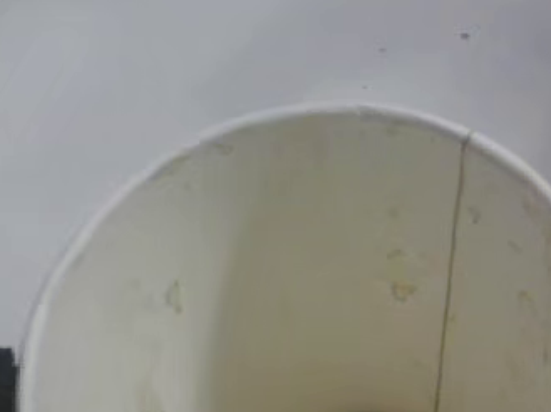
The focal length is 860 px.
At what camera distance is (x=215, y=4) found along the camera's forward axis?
14.05 inches

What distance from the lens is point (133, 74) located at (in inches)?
13.44

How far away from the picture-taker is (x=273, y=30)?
13.54 inches

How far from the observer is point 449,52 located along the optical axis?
0.33 m

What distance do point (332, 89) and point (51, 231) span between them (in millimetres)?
114

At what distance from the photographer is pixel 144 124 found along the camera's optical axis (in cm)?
32.7

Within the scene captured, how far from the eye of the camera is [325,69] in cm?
32.9

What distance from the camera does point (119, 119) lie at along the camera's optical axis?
32.9cm

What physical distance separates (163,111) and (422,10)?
0.11 m

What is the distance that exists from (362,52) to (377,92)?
2.1 centimetres

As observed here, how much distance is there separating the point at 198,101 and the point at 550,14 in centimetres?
13.9

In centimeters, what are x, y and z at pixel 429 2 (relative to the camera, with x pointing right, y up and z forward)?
(6.1, 8.1, 34.0)

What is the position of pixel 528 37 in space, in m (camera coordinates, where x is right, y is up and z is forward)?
(0.096, 0.064, 0.324)

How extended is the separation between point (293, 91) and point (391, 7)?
5.5 centimetres

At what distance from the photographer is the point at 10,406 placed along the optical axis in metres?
0.12

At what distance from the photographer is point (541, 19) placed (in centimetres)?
32.8

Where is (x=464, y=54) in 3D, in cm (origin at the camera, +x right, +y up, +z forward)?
(7.1, 5.7, 32.3)
